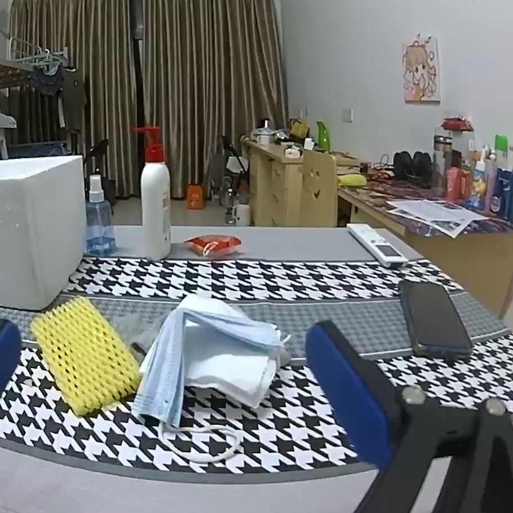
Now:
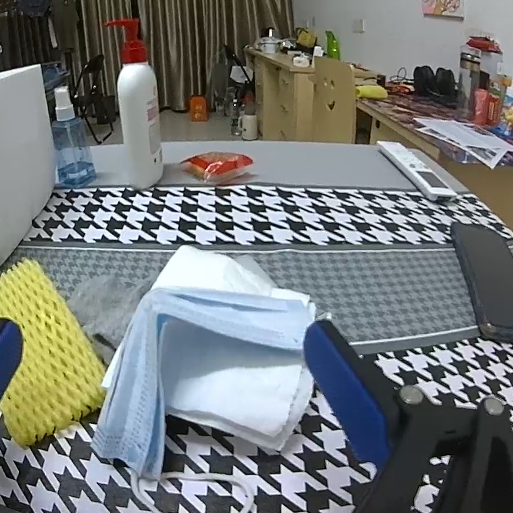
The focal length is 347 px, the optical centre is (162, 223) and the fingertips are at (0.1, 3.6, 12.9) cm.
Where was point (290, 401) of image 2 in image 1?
[261, 374]
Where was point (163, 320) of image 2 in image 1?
[186, 319]
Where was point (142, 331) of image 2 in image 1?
[171, 327]
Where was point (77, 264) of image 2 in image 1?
[109, 309]
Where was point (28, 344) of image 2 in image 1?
[82, 348]
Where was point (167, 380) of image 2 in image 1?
[186, 359]
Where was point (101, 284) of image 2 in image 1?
[130, 320]
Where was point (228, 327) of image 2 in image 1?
[223, 328]
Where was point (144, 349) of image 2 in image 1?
[173, 338]
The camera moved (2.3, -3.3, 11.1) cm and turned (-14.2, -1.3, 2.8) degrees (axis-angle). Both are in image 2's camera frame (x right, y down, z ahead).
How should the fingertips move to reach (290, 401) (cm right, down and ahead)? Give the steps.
In image 1: (261, 374)
Lens distortion: large, but it mostly cancels out here
Corrected for the turn = (261, 374) rotated by (14.2, 1.3, -2.8) degrees = (267, 276)
Shift in y = 276 - 401 = -125 px
Pixels from centre = 276 - 223 = 53 px
Depth = (focal length * move down - pixels from centre * move ahead) / shift = (347 * (-3.3) - 53 * 11.1) / (-125) = (-1145.1 - 588.3) / (-125) = -1733.4 / (-125) = 13.9 cm
Right of the camera: about 6.0 cm
Down from the camera: about 8.3 cm
From the fingertips = (right, down, depth) - fingertips = (6.0, 8.3, 13.9) - (0.1, 3.6, 12.9) = (5.9, 4.7, 1.0) cm
Is that point where the fingertips would close? no
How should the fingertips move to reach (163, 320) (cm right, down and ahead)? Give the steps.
In image 1: (186, 319)
Lens distortion: small
Corrected for the turn = (186, 319) rotated by (14.2, 1.3, -2.8) degrees = (195, 229)
Shift in y = 229 - 320 = -91 px
Pixels from centre = 229 - 223 = 6 px
Depth = (focal length * move down - pixels from centre * move ahead) / shift = (347 * (-3.3) - 6 * 11.1) / (-91) = (-1145.1 - 66.6) / (-91) = -1211.7 / (-91) = 13.3 cm
Right of the camera = (x - centre x) * depth / focal length = (163 - 162) * 13.3 / 347 = 0.0 cm
Down from the camera = (y - centre y) * depth / focal length = (320 - 223) * 13.3 / 347 = 3.7 cm
From the fingertips = (right, down, depth) - fingertips = (0.0, 3.7, 13.3) - (0.1, 3.6, 12.9) = (-0.1, 0.1, 0.4) cm
Is that point where the fingertips would close? yes
